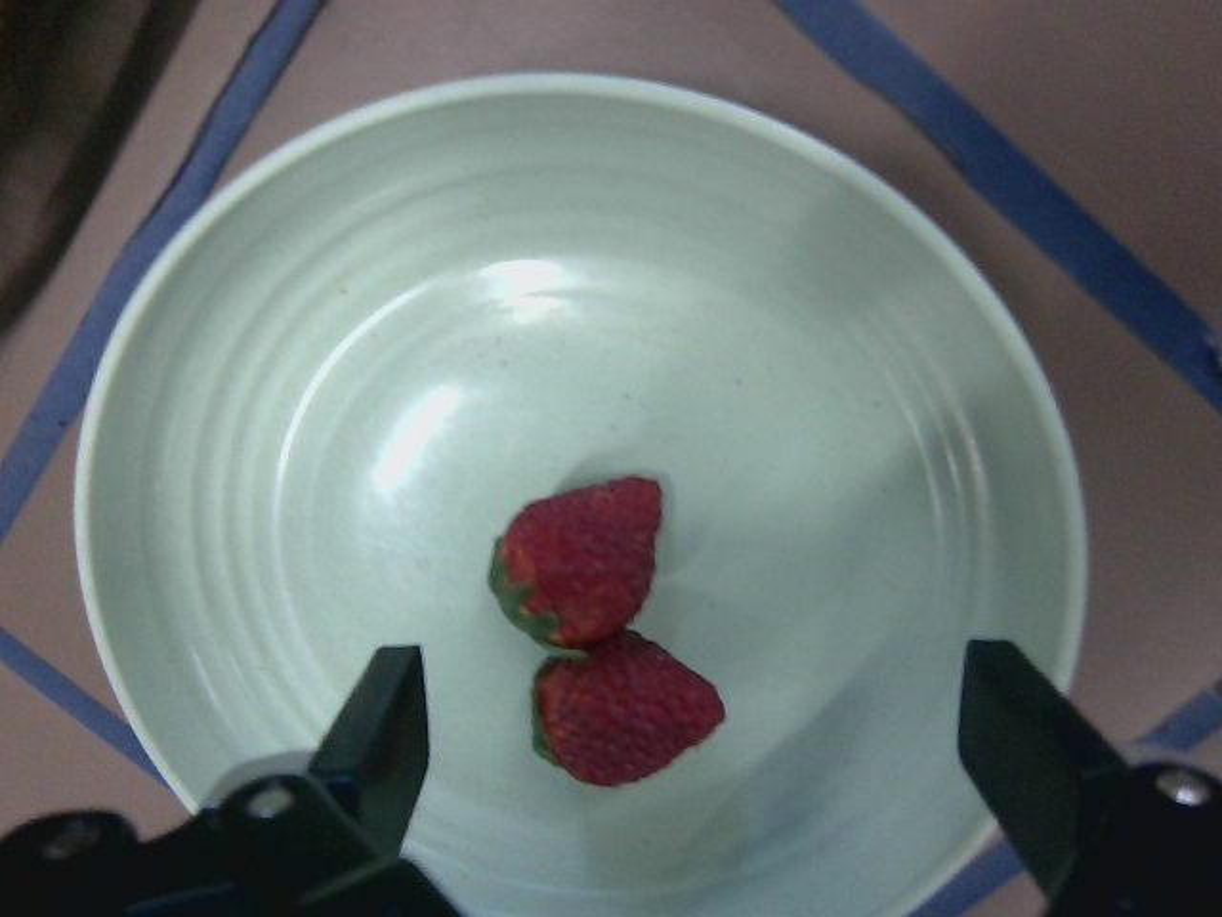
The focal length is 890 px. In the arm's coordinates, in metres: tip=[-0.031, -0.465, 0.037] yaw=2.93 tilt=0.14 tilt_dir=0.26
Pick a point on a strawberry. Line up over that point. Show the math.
Strawberry: at (621, 707)
Where the gripper would land: (701, 600)
Offset right in the picture ≈ -0.015 m
Offset up in the picture ≈ -0.012 m
Picture right, in the arm's axes = (cos(yaw), sin(yaw)) = (cos(2.93), sin(2.93)) = (-0.978, 0.210)
Picture up, in the arm's axes = (-sin(yaw), cos(yaw)) = (-0.210, -0.978)
Move = offset right × picture right + offset up × picture up = -0.015 × (-0.978, 0.210) + (-0.012) × (-0.210, -0.978) = (0.017, 0.009) m
Target = tip + move = (-0.031, -0.465) + (0.017, 0.009) = (-0.014, -0.456) m
Length of the move = √(0.017² + 0.009²) = 0.019 m
Already lined up (within 0.02 m)? 0.019 < 0.02, so yes
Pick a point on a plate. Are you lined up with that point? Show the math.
Plate: at (489, 295)
Where the gripper would land: (701, 600)
Offset right in the picture ≈ -0.042 m
Offset up in the picture ≈ 0.065 m
Picture right, in the arm's axes = (cos(yaw), sin(yaw)) = (cos(2.93), sin(2.93)) = (-0.978, 0.210)
Picture up, in the arm's axes = (-sin(yaw), cos(yaw)) = (-0.210, -0.978)
Move = offset right × picture right + offset up × picture up = -0.042 × (-0.978, 0.210) + 0.065 × (-0.210, -0.978) = (0.027, -0.072) m
Target = tip + move = (-0.031, -0.465) + (0.027, -0.072) = (-0.004, -0.537) m
Length of the move = √(0.027² + (-0.072)²) = 0.077 m
Lined up (within 0.02 m)? 0.077 ≥ 0.02, so no
